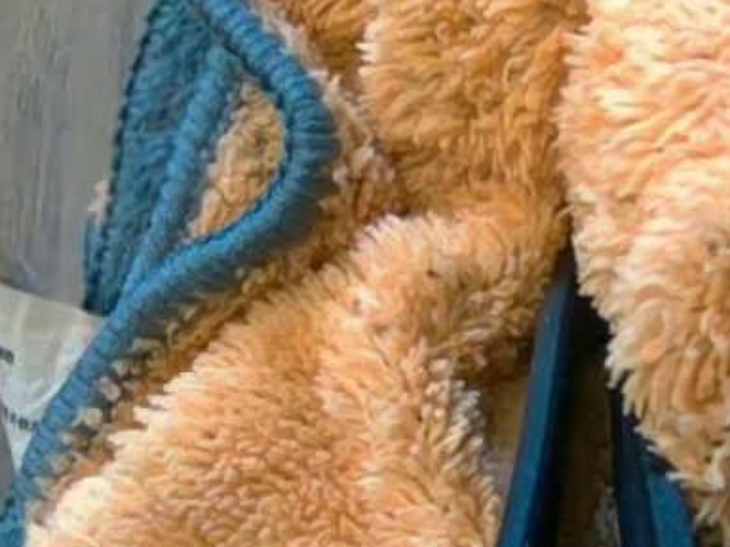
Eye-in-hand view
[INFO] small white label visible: true
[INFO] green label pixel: green label not found
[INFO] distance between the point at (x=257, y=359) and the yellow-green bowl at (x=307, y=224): no yellow-green bowl in this image
